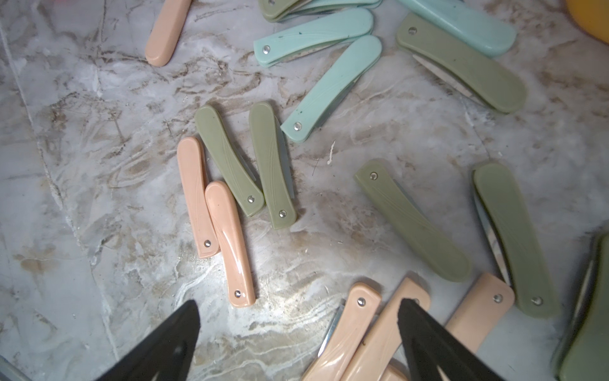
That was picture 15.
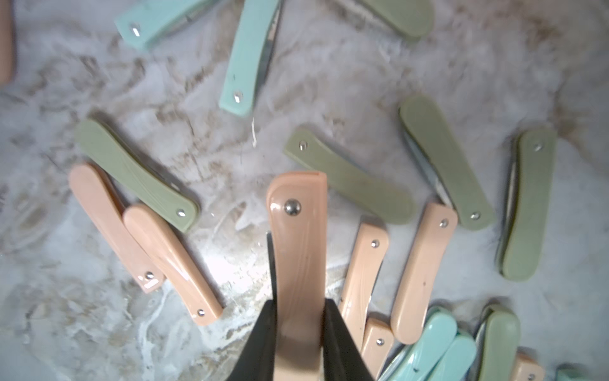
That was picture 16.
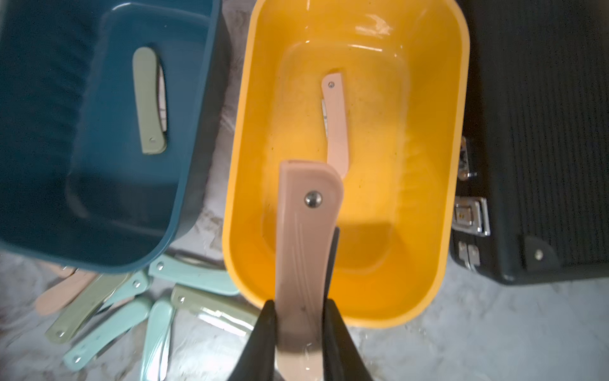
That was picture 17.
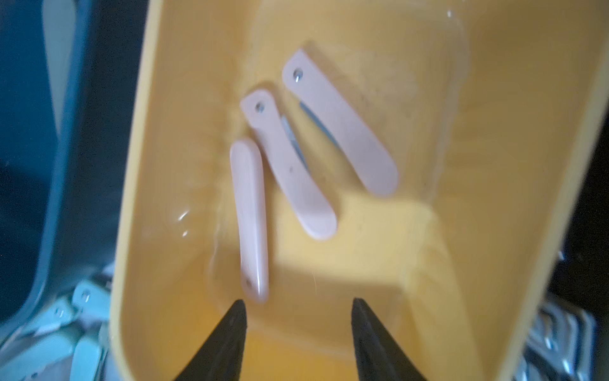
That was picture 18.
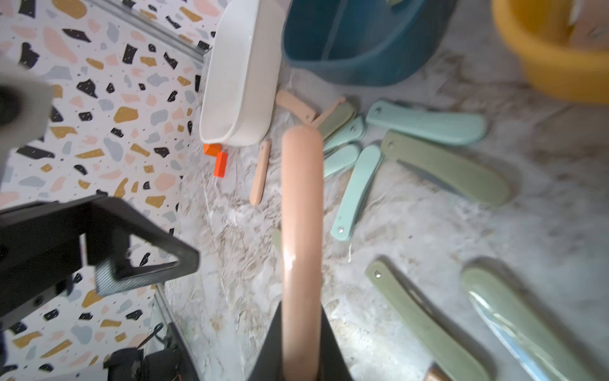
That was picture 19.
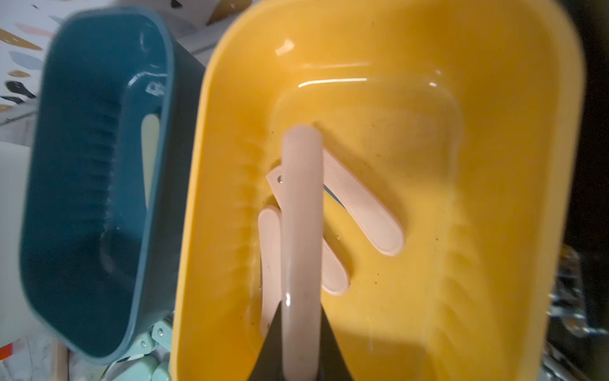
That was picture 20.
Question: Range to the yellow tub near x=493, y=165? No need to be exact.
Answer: ~102 millimetres

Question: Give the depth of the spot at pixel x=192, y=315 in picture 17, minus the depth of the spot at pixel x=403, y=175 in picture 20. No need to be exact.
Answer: 78 millimetres

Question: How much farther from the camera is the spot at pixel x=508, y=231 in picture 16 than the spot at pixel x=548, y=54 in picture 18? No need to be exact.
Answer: 65 millimetres

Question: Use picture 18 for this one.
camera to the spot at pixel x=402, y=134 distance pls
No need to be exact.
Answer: ~134 millimetres

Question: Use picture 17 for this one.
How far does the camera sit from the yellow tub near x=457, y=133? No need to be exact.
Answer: ~154 millimetres

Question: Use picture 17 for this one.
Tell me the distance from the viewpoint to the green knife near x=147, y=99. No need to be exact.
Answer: ~212 millimetres

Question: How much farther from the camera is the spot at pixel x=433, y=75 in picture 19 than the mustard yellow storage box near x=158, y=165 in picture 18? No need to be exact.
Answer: 89 millimetres

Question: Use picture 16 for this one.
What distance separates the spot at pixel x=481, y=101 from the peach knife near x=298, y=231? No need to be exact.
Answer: ~158 millimetres

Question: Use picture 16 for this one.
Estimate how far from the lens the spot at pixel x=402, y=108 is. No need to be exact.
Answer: ~140 millimetres

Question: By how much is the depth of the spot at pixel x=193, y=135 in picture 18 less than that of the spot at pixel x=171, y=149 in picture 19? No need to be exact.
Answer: 590 millimetres

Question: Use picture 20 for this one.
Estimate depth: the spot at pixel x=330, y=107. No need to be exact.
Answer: ~159 millimetres

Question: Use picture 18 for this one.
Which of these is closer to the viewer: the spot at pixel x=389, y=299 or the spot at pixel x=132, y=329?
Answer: the spot at pixel x=132, y=329

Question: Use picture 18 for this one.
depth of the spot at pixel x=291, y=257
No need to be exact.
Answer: ~148 millimetres

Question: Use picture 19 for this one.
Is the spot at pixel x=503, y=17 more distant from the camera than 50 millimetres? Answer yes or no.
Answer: yes

